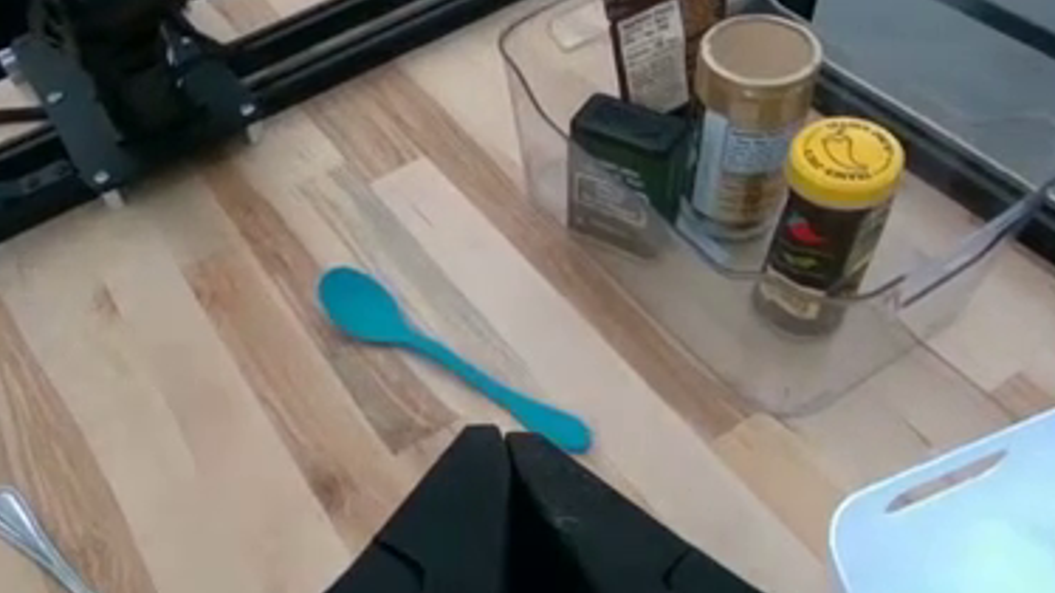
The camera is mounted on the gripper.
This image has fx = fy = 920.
[request] In this image, is the yellow-lidded jar @ [844, 168] narrower than 0.8 inches?
[reply] no
[request] I'd like the real length of the yellow-lidded jar @ [844, 168], please. Roughly is fine.
[reply] approximately 4 inches
